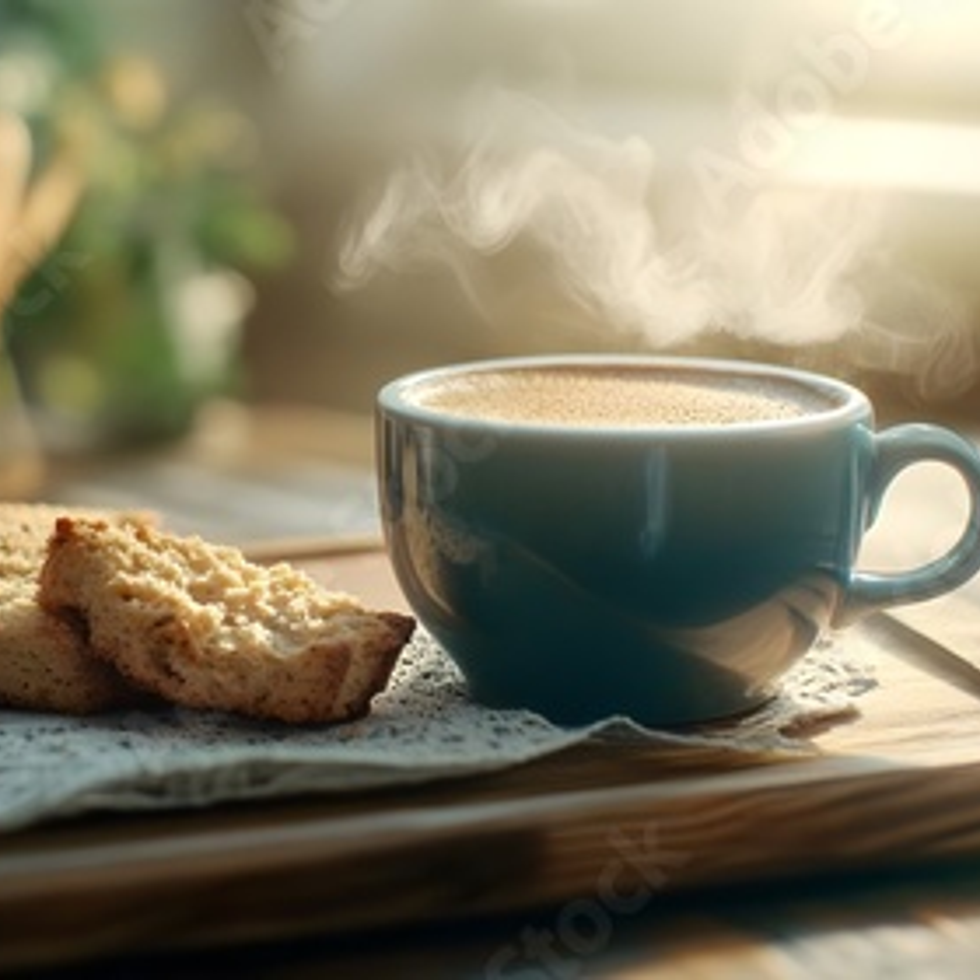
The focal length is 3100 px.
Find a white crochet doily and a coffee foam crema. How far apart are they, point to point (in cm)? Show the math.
White crochet doily: at (257, 754), depth ≈ 55.9 cm
Coffee foam crema: at (617, 397), depth ≈ 63.7 cm
Difference in the image plane ≈ 9.8 cm
Depth difference = 63.7 - 55.9 = 7.8 cm
Total distance = √(difference in the image plane² + depth difference²) = √(9.8² + 7.8²) = 12.5 cm
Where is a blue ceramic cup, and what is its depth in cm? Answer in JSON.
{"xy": [645, 523], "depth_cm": 58.2}
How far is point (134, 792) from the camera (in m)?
0.550
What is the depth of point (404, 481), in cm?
60.8
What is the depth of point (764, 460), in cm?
58.4
